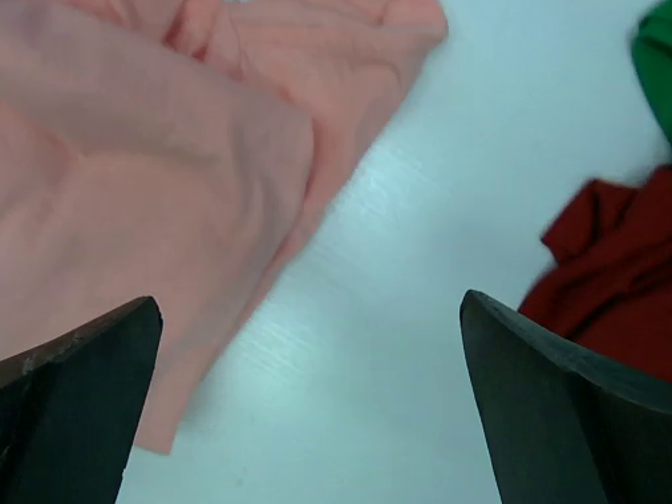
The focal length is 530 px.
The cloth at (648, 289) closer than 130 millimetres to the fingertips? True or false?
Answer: false
